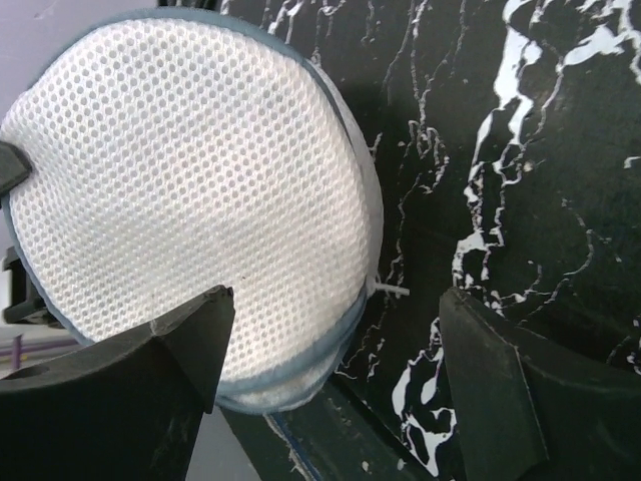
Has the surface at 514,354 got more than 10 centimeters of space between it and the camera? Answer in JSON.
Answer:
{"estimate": false}
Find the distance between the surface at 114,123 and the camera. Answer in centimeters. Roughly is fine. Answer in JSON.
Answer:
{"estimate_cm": 17}
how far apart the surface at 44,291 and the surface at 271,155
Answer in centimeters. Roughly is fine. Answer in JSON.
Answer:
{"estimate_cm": 13}
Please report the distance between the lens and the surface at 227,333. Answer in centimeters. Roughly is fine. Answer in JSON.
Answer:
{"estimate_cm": 15}
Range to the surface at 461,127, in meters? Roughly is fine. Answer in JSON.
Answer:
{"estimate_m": 0.19}
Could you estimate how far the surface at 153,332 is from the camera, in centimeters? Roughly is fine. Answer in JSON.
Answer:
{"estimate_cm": 10}
